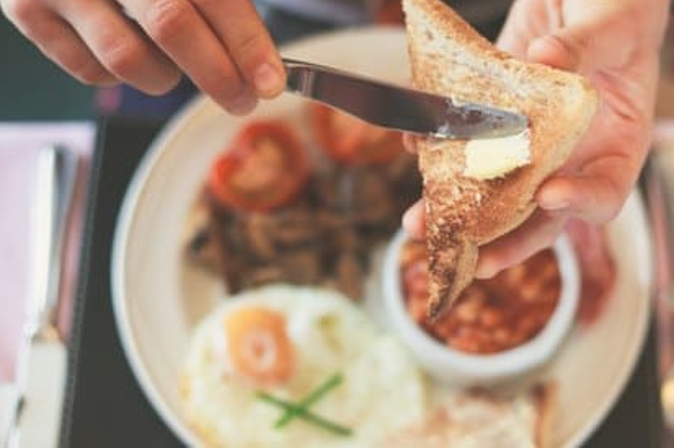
Operator: Ranking the baked beans and the cutlery at [400, 105] by distance from the camera, which comes out farther?
Robot: the baked beans
Operator: the pat of butter further from lens than the tomato slice at [260, 168]
Robot: no
Operator: Who is nearer to the camera, the spot at [201, 116] or the spot at [508, 79]?
Robot: the spot at [508, 79]
Operator: Please estimate how far the cutlery at [400, 105] lies from the pat of butter at [496, 155]. Give it in centimeters. Roughly is fine.
Robot: 4 cm
Operator: What is the depth value of the toast slice at [444, 160]? Give it in centimeters. Roughly is fine.
Robot: 56 cm
Operator: At what distance from the camera does the spot at [490, 124] appear? Give it in centimeters. Roughly is fine.
Robot: 56 cm
Operator: Based on this photo, what's the distance between the toast slice at [444, 160] and the baked beans at [487, 303]? Give it in centimeters. Roughly is fine.
Robot: 12 cm
Operator: Give me the direct distance from the spot at [201, 116] to the tomato slice at [260, 168]. Give it in centimeters. Roughly is fine.
Robot: 4 cm
